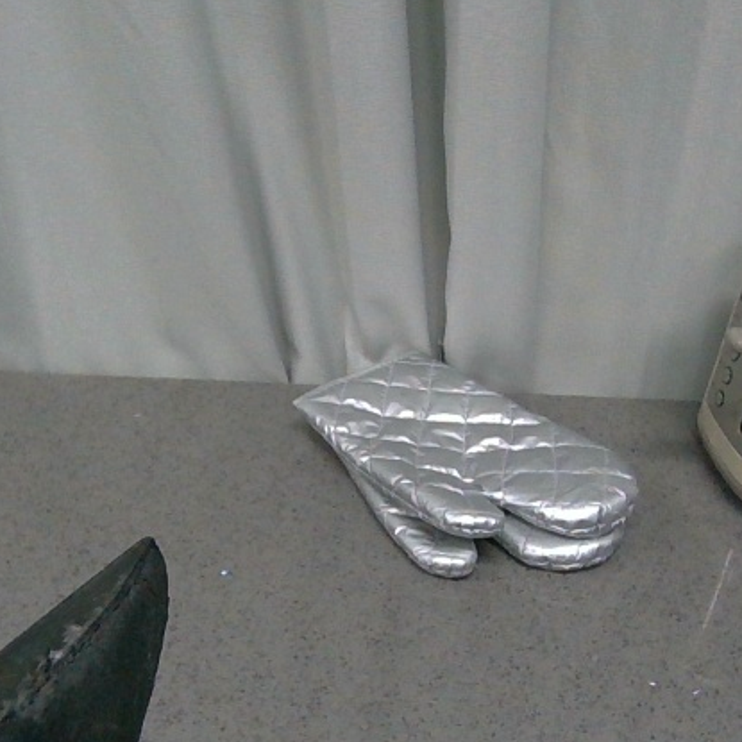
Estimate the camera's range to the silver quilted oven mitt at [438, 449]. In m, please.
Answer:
Close to 0.566 m.
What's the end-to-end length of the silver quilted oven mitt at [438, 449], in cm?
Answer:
around 28.1 cm
